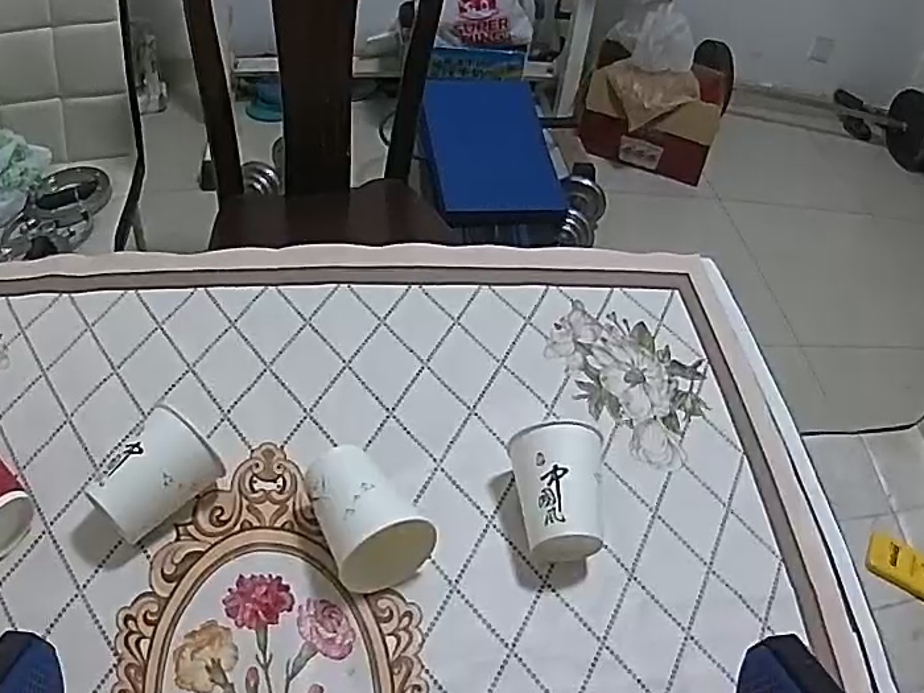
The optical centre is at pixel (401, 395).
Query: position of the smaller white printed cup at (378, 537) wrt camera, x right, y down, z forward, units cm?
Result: (-1.3, 8.7, 53.9)
